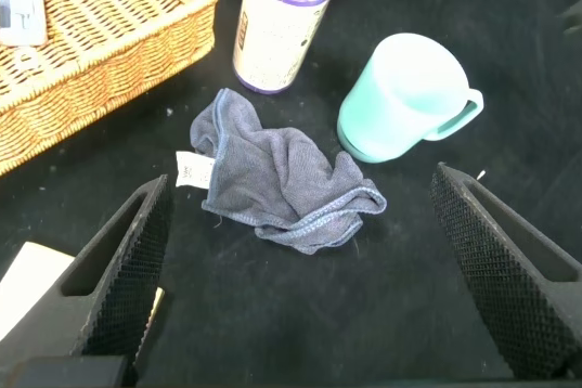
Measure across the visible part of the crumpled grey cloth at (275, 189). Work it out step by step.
Actual size ≈ 8.5 cm
Edge pixels: (254, 229), (306, 134)
Size in pixels = √((306 - 254)² + (229 - 134)²) = 108 px
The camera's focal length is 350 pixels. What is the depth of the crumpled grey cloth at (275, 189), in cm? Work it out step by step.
Distance from the camera = focal length · actual size / size in pixels = 350 · 8.5 / 108 = 27.5 cm
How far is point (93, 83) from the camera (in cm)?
25.8
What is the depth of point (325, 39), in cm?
37.3
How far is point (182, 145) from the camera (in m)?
0.299
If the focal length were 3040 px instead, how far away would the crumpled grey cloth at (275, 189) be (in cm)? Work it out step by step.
Distance from the camera = focal length · actual size / size in pixels = 3040 · 8.5 / 108 = 239.3 cm
